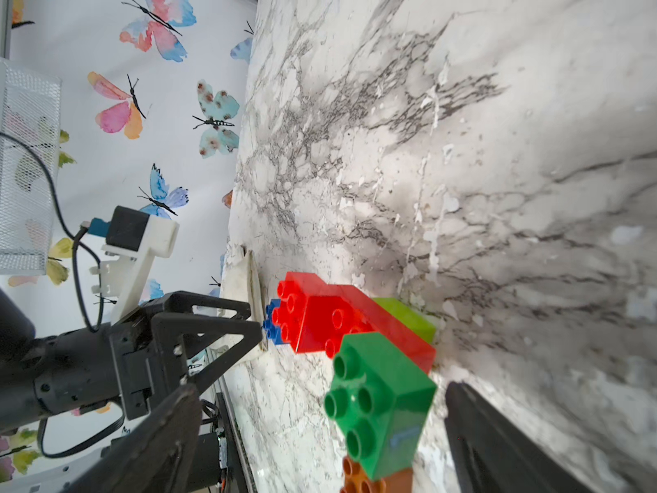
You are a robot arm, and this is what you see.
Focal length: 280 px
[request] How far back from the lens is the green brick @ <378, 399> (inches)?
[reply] Approximately 3.4 in.
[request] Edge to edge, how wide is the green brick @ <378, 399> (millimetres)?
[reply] Approximately 33 mm.
